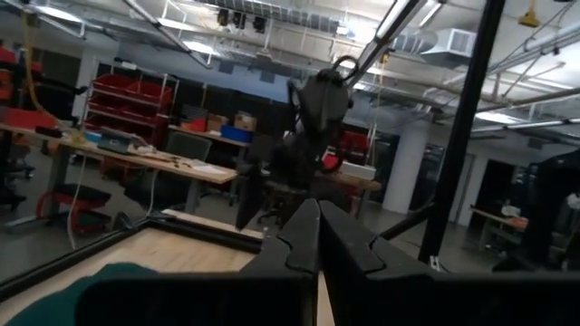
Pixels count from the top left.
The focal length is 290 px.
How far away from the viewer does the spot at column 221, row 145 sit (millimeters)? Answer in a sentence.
Looking through the camera, the spot at column 221, row 145 is about 4105 mm away.
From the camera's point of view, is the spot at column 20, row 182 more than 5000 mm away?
No
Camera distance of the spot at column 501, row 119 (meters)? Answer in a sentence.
In camera coordinates, the spot at column 501, row 119 has a depth of 4.853 m.
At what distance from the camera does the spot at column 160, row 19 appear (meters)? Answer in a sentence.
The z-distance from the camera to the spot at column 160, row 19 is 4.255 m.
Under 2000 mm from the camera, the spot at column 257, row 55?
No
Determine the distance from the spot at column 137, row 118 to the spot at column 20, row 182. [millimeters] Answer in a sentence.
The estimated distance from the spot at column 20, row 182 to the spot at column 137, row 118 is 1475 mm.
